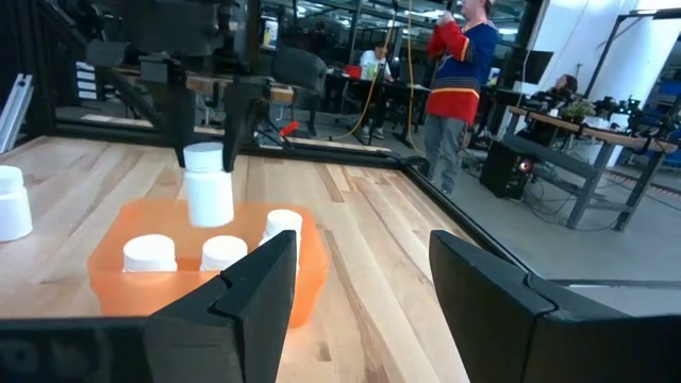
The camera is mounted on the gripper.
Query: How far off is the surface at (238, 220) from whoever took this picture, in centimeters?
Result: Around 38.3cm.
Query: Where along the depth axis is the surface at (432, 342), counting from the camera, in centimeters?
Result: Around 32.7cm.
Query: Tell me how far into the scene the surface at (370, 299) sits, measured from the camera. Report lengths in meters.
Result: Around 0.370m.
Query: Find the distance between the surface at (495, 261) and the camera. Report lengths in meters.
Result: Around 0.080m.
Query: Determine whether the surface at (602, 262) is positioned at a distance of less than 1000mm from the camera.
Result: No.
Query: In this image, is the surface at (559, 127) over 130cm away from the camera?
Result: Yes.
